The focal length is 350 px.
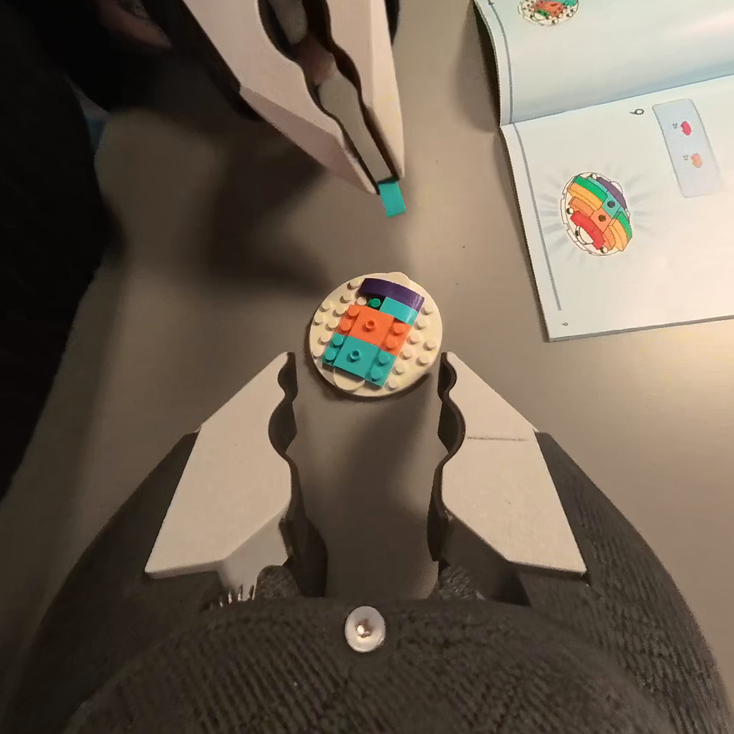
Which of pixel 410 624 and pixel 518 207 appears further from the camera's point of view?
pixel 518 207

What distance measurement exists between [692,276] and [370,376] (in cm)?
14.4

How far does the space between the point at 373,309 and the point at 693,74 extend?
0.198m

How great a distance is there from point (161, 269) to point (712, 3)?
12.09 inches

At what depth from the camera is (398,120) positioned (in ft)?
0.465

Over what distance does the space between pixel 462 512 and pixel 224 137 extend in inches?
10.72

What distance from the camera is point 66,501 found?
0.563ft

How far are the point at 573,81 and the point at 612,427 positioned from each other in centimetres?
17.5

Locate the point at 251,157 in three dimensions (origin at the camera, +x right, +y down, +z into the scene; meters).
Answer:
(-0.072, -0.131, 0.229)

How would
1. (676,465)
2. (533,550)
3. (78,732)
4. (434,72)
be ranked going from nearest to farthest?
(78,732), (533,550), (676,465), (434,72)

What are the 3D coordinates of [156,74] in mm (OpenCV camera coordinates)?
(-158, -218, 277)

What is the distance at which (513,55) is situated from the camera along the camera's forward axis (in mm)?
190

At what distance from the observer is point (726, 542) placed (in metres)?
0.119

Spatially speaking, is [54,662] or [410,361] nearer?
[54,662]

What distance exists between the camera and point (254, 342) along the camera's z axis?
18.3 centimetres

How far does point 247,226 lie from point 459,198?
0.397ft

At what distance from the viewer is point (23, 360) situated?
0.175 metres

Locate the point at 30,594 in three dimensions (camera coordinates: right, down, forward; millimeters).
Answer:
(-157, 107, 159)

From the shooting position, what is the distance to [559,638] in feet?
0.154

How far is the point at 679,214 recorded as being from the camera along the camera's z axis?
0.161 m

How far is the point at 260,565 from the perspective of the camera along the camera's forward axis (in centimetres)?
6.6

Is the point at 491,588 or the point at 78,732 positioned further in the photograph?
the point at 491,588

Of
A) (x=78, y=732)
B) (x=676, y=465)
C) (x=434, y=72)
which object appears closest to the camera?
(x=78, y=732)
